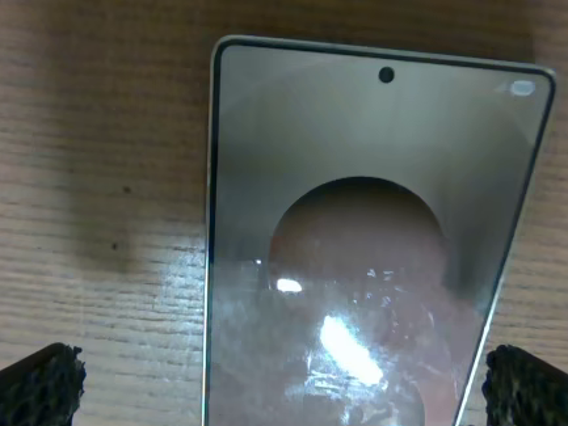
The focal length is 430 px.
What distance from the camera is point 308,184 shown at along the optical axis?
104mm

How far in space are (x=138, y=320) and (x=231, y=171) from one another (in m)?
0.06

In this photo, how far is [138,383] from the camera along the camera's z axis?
13.4cm

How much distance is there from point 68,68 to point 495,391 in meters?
0.12

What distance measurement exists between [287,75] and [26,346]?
11.3 centimetres

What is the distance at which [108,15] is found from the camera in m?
0.10

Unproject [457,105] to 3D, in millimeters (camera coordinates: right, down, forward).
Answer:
(39, -24, 96)

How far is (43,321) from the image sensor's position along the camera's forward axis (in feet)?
0.42

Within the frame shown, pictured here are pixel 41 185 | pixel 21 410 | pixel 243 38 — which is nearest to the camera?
pixel 21 410

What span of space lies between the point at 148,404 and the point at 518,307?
11.9 cm

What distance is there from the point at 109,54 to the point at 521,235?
0.12 metres

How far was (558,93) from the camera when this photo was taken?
0.346 ft

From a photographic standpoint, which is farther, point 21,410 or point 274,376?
point 274,376

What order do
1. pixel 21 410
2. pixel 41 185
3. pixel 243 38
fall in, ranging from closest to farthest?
pixel 21 410
pixel 243 38
pixel 41 185

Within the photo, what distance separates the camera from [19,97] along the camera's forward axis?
0.11 m

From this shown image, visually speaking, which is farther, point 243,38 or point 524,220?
point 524,220

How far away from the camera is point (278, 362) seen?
0.12 metres

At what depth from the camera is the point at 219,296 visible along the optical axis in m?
0.12

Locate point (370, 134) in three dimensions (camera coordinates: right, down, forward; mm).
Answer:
(20, -18, 99)

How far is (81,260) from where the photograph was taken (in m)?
0.12

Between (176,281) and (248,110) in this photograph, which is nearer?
(248,110)

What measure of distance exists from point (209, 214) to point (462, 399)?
3.78 inches

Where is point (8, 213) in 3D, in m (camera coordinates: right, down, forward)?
(-0.075, 0.000, 0.116)
